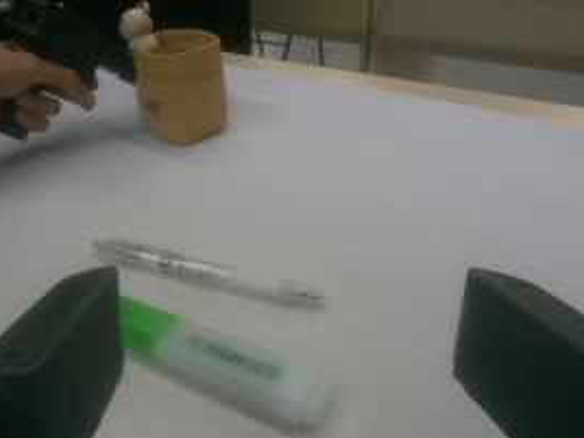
A gripper closing on the tan pen holder at (179, 70) needs an opening of about 7 centimetres.
The camera's distance to the tan pen holder at (179, 70) comes out to 37 centimetres.
The highlighter at (219, 360) lies at roughly 21 centimetres from the camera.
